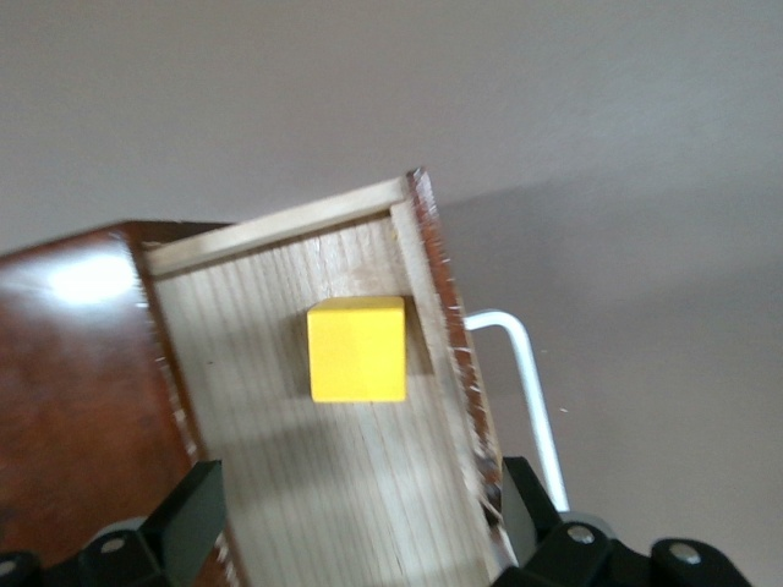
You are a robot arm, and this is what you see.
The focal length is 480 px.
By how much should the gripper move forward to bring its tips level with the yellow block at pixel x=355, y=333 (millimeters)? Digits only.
50

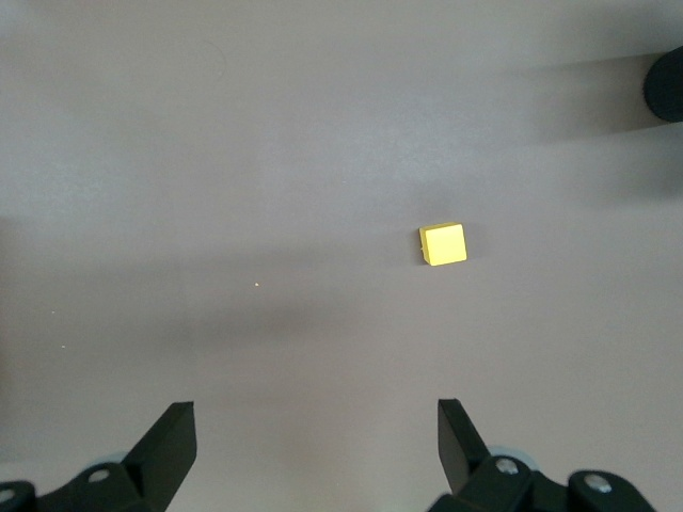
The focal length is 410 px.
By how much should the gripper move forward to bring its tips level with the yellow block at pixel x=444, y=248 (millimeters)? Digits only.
394

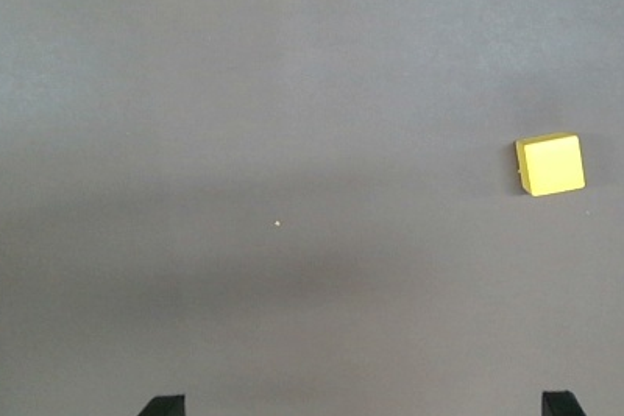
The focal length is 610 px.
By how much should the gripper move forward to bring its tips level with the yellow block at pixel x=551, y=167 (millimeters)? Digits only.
393

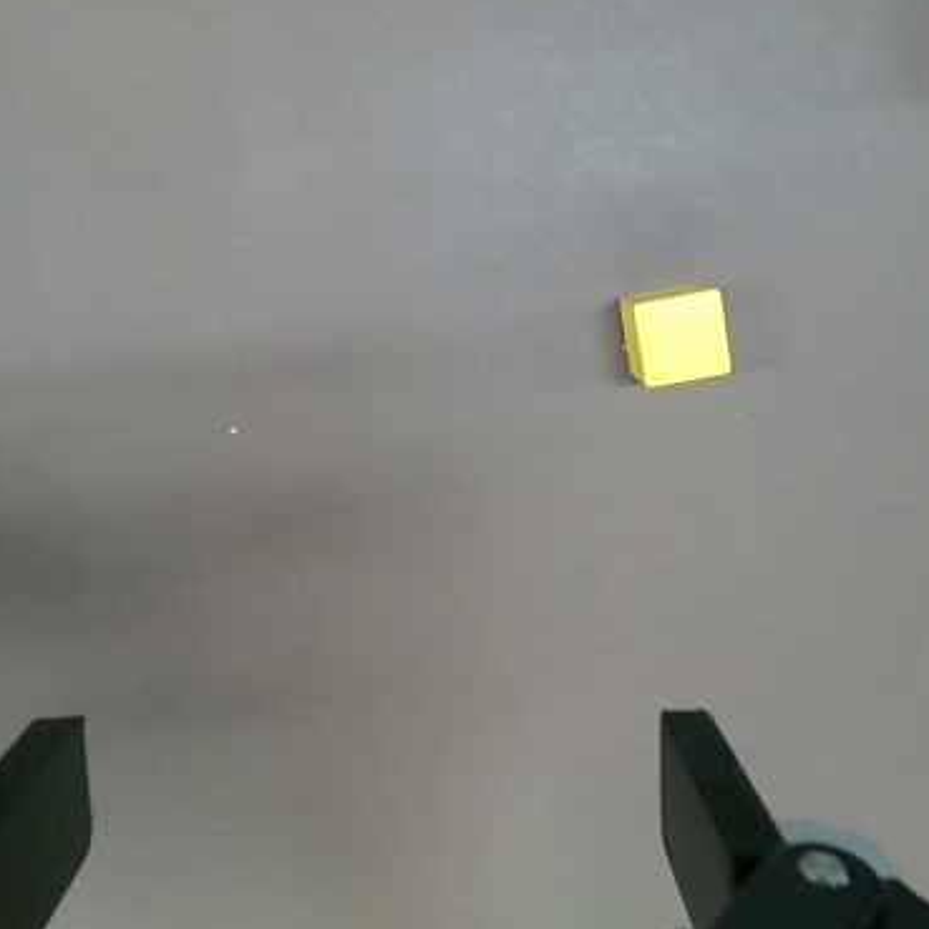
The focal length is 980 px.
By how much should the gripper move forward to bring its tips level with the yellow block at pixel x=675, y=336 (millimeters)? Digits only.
391

